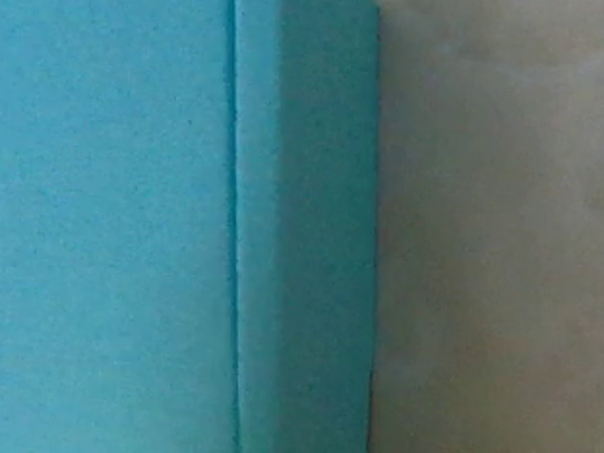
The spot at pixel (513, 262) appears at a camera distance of 8.8 centimetres.
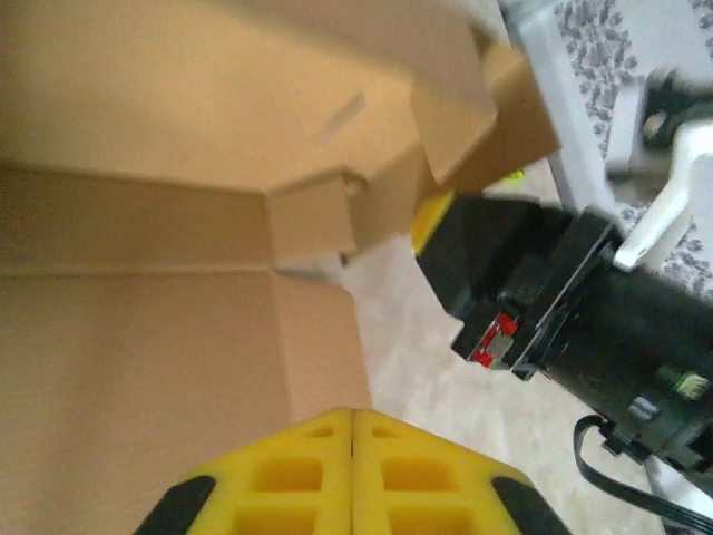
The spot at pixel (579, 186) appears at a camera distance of 59.6 centimetres.
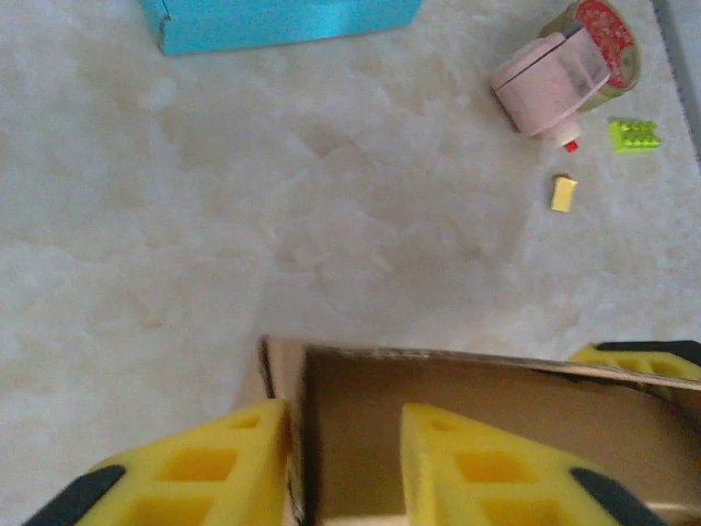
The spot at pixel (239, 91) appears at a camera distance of 27.6 centimetres.
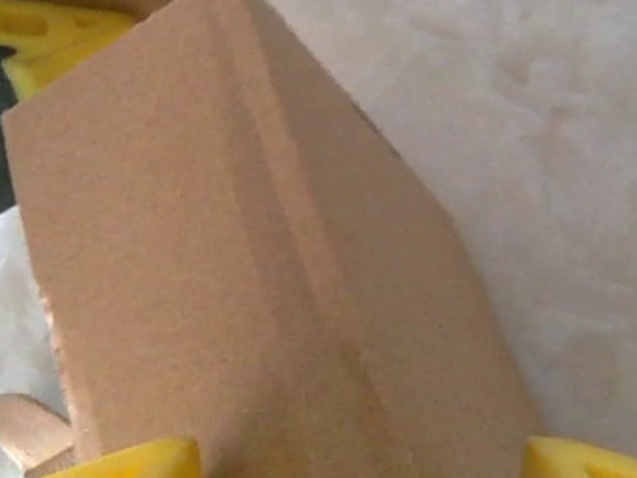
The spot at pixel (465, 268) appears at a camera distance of 22.0 centimetres.
